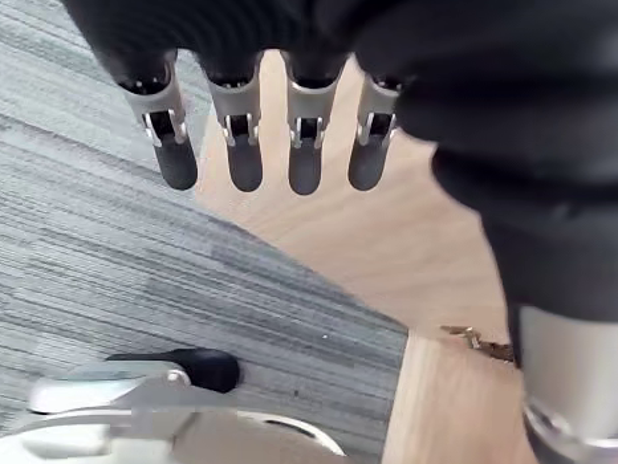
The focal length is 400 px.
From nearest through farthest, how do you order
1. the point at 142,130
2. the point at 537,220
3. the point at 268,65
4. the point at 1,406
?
the point at 537,220, the point at 268,65, the point at 1,406, the point at 142,130

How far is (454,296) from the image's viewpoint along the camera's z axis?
44.3 centimetres

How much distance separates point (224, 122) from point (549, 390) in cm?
12.5

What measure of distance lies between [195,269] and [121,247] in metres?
0.11

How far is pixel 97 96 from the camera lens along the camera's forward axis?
607 millimetres

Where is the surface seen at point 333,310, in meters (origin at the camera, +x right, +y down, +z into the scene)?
(0.041, 0.132, 0.668)

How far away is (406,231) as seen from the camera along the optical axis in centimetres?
36.0

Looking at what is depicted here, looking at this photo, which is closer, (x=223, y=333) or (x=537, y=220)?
(x=537, y=220)

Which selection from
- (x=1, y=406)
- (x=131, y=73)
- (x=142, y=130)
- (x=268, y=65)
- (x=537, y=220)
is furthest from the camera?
(x=142, y=130)

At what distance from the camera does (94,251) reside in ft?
1.84

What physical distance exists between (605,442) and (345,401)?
2.068ft

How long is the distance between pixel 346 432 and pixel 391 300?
0.24 m

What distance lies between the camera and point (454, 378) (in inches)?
25.01

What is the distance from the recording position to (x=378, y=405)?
2.176 ft

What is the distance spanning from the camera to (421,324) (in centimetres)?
59.8

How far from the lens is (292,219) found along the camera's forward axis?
0.47 m

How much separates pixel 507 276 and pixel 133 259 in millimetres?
590

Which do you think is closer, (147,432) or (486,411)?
(147,432)

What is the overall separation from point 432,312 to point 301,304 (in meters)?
0.21

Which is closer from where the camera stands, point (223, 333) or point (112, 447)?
point (112, 447)

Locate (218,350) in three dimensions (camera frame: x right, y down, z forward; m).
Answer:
(-0.136, 0.178, 0.591)

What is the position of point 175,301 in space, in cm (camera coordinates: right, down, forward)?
(-19.7, 10.3, 58.5)

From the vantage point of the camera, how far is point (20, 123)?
0.56 metres
